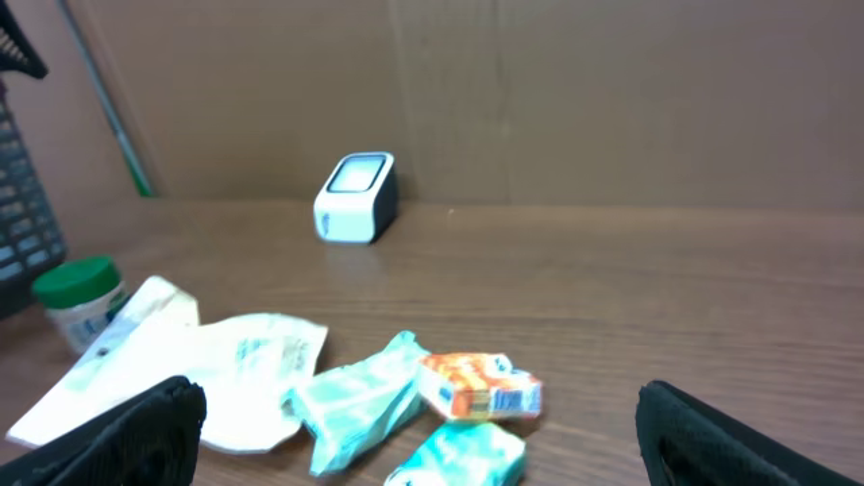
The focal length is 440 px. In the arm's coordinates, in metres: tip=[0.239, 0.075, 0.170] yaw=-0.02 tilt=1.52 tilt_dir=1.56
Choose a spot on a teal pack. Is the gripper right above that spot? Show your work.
Teal pack: pixel (358, 400)
Where the gripper would land: below the picture
Gap right in the picture: about -0.071 m
Gap up in the picture: about 0.151 m
Picture right, in the arm's axes = (cos(yaw), sin(yaw)) = (cos(-0.02), sin(-0.02)) = (1.000, -0.020)
Picture up, in the arm's axes = (-sin(yaw), cos(yaw)) = (0.020, 1.000)
Move = gap right * picture right + gap up * picture up = -0.071 * (1.000, -0.020) + 0.151 * (0.020, 1.000) = (-0.068, 0.152) m
Goal = tip + move = (0.239, 0.075) + (-0.068, 0.152) = (0.171, 0.227) m
Distance to move = sqrt((-0.068)^2 + 0.152^2) = 0.167 m
Lined up (within 0.02 m)? 0.167 >= 0.02, so no
